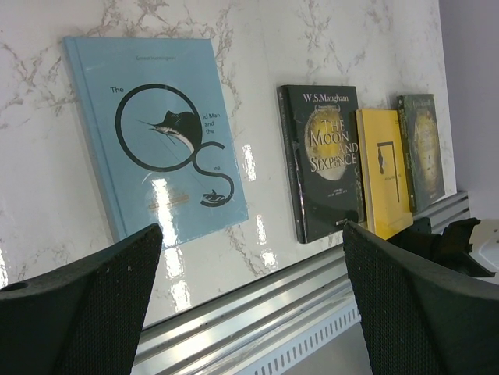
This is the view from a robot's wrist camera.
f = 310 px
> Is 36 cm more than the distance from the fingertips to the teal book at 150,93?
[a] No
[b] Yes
[b]
